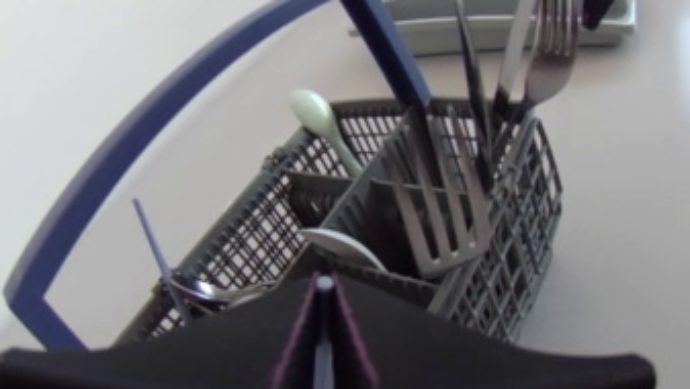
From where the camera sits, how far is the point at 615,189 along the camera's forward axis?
0.297m

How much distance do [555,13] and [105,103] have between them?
64.9cm

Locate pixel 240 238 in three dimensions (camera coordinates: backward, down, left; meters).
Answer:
(-0.279, 0.027, 0.064)

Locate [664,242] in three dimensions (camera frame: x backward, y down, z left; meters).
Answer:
(-0.248, 0.034, -0.207)

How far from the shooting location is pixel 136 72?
26.20 inches

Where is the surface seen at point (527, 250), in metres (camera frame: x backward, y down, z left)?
(-0.222, 0.029, -0.092)

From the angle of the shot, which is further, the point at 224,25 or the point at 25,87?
the point at 224,25

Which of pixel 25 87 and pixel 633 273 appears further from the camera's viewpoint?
pixel 25 87

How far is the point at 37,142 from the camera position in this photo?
55.7 cm

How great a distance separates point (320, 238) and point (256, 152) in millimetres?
386

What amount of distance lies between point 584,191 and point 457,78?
0.748 ft

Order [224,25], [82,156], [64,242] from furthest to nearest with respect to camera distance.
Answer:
[224,25] > [82,156] > [64,242]

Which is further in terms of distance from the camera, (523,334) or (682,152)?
(682,152)

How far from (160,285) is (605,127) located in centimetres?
35.0

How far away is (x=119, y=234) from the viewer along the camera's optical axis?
56.6 cm

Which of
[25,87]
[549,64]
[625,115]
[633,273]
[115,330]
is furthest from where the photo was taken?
[25,87]

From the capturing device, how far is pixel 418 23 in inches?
20.12

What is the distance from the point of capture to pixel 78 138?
60.7cm

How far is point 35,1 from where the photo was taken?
519 millimetres

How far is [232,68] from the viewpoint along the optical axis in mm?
803

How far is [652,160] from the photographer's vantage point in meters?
0.296

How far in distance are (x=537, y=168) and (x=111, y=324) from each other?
428 mm

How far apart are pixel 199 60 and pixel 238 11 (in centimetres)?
72.6
